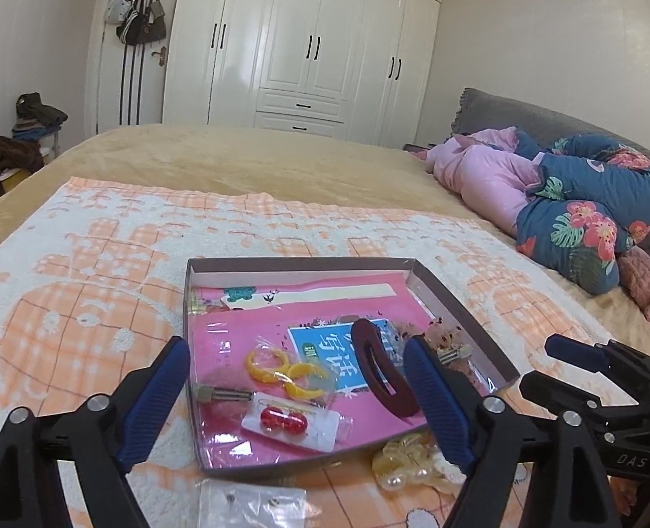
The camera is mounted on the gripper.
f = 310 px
For this image, is the glossy wardrobe doors @ x=310, y=37 less than 17 ft away from the camera? Yes or no? Yes
I'd like the distance from the camera to the point at x=243, y=331. Answer in feet. 0.9 ft
How far back from the lens is the point at x=85, y=88? Answer in feet. 6.6 ft
Find the depth of the point at x=462, y=64. Answer in feet. 6.9 ft
Check whether the distance from the camera to the point at x=315, y=325 exceeds 0.5 ft. Yes or no? Yes
i need the depth for the point at x=368, y=217
Answer in feet. 2.1 ft
